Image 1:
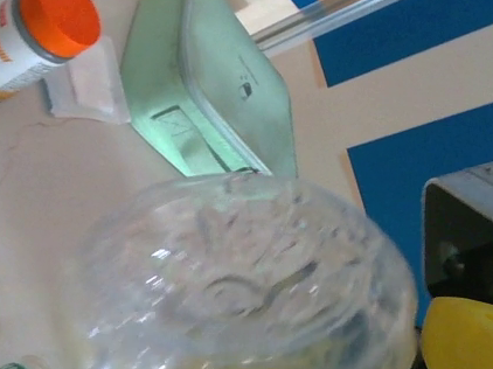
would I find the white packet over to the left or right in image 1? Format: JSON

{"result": "left"}

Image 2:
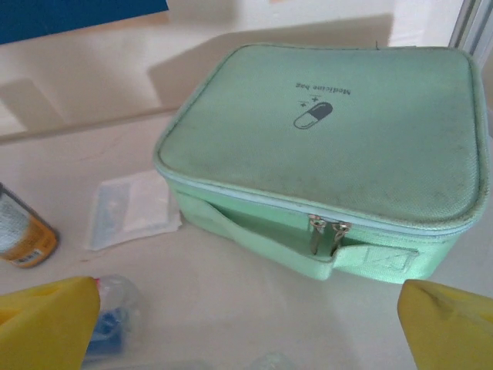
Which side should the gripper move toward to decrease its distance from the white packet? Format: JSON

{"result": "left"}

